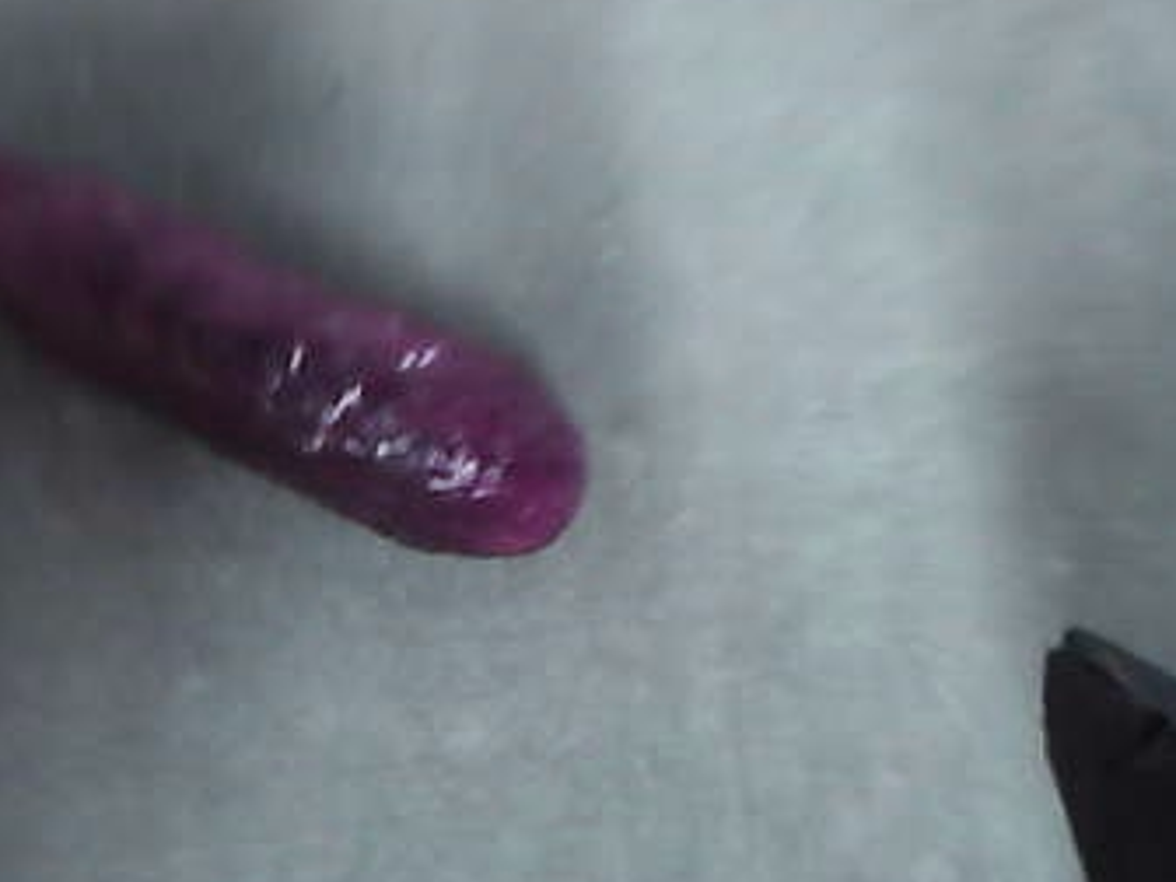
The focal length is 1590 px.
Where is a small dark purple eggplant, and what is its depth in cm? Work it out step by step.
Location: (215, 334)
Edges: (124, 392), (199, 222)
Apparent size = sqrt((199 - 124)^2 + (392 - 222)^2) = 186 px
Actual size ≈ 3.8 cm
Depth = focal length * actual size / apparent size = 1590 * 3.8 / 186 = 32.5 cm
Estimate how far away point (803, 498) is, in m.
0.37
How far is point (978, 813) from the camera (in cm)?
35.9
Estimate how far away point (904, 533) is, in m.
0.38
